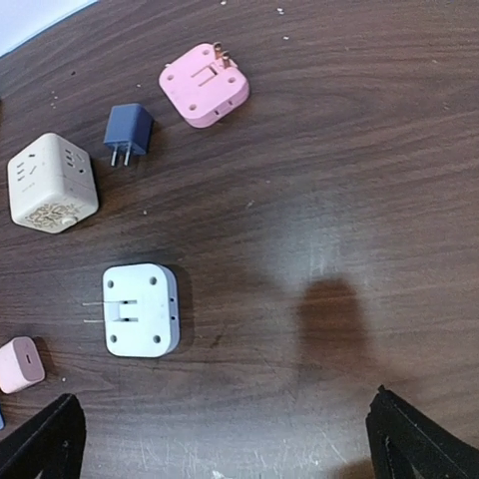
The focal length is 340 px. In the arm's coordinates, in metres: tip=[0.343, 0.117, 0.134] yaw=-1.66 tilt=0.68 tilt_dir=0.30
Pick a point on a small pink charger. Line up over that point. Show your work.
Small pink charger: at (18, 366)
Going straight down, the gripper lands at: (283, 358)
Error right in the picture ≈ -0.215 m
Error up in the picture ≈ -0.021 m
Picture right, in the arm's axes = (cos(yaw), sin(yaw)) = (cos(-1.66), sin(-1.66)) = (-0.089, -0.996)
Picture up, in the arm's axes = (-sin(yaw), cos(yaw)) = (0.996, -0.089)
Move = error right · picture right + error up · picture up = -0.215 · (-0.089, -0.996) + (-0.021) · (0.996, -0.089) = (-0.002, 0.216) m
Target = tip + move = (0.343, 0.117) + (-0.002, 0.216) = (0.341, 0.333) m
Length of the move = √((-0.002)² + 0.216²) = 0.216 m
Lined up before moving (within 0.02 m)? 0.216 ≥ 0.02, so no
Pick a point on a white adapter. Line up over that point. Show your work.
White adapter: at (140, 291)
Going straight down, the gripper lands at: (283, 358)
Error right in the picture ≈ -0.094 m
Error up in the picture ≈ 0.046 m
Picture right, in the arm's axes = (cos(yaw), sin(yaw)) = (cos(-1.66), sin(-1.66)) = (-0.089, -0.996)
Picture up, in the arm's axes = (-sin(yaw), cos(yaw)) = (0.996, -0.089)
Move = error right · picture right + error up · picture up = -0.094 · (-0.089, -0.996) + 0.046 · (0.996, -0.089) = (0.054, 0.090) m
Target = tip + move = (0.343, 0.117) + (0.054, 0.090) = (0.397, 0.207) m
Length of the move = √(0.054² + 0.090²) = 0.105 m
Lined up before moving (within 0.02 m)? 0.105 ≥ 0.02, so no
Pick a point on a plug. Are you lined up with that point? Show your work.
Plug: at (129, 130)
Going straight down, the gripper lands at: (283, 358)
Error right in the picture ≈ -0.101 m
Error up in the picture ≈ 0.165 m
Picture right, in the arm's axes = (cos(yaw), sin(yaw)) = (cos(-1.66), sin(-1.66)) = (-0.089, -0.996)
Picture up, in the arm's axes = (-sin(yaw), cos(yaw)) = (0.996, -0.089)
Move = error right · picture right + error up · picture up = -0.101 · (-0.089, -0.996) + 0.165 · (0.996, -0.089) = (0.173, 0.086) m
Target = tip + move = (0.343, 0.117) + (0.173, 0.086) = (0.516, 0.203) m
Length of the move = √(0.173² + 0.086²) = 0.193 m
Lined up (within 0.02 m)? 0.193 ≥ 0.02, so no
